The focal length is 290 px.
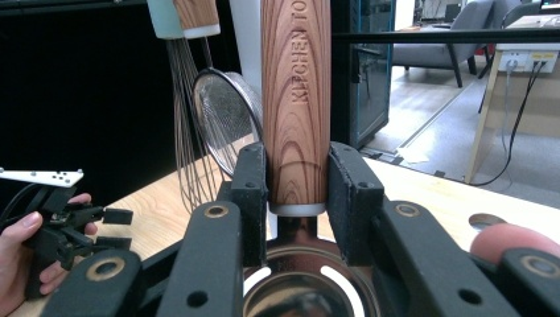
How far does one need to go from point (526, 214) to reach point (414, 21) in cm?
514.0

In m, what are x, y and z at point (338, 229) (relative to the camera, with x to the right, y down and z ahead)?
(0.018, 0.021, 0.086)

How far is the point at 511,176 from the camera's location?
1.542 meters

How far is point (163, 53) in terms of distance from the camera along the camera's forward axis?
1.160 m

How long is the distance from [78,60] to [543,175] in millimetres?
2201

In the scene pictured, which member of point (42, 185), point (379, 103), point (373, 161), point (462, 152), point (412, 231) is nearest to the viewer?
point (412, 231)

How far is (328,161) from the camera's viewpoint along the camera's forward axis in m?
0.103

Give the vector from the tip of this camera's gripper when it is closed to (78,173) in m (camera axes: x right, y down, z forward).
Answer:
(-0.276, 0.014, 0.267)

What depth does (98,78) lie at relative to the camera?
1018mm

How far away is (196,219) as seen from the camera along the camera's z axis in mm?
68

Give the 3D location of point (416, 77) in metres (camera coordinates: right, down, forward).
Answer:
(1.622, -0.957, 3.375)

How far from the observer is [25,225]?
0.321m

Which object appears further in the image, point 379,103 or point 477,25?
point 477,25

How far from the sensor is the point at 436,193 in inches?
18.34

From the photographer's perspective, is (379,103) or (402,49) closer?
(379,103)

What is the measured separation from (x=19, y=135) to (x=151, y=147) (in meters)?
0.435

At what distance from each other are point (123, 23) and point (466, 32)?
116.8 cm

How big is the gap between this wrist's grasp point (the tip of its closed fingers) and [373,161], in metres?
0.496

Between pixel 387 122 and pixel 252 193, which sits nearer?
pixel 252 193

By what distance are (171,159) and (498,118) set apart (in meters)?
1.537

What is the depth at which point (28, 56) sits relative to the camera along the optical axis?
86.4 centimetres

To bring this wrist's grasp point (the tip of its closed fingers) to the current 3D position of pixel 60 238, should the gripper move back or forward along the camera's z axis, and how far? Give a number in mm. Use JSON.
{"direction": "forward", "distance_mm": 220}

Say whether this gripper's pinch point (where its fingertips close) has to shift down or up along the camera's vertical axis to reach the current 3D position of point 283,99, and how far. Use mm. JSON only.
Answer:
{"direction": "up", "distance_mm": 26}

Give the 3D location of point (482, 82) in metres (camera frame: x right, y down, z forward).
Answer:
(2.053, -0.764, 2.873)

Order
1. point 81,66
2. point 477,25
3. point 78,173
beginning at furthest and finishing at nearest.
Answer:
point 477,25 → point 81,66 → point 78,173

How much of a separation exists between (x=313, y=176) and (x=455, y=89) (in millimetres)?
3316

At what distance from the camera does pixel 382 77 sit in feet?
6.824
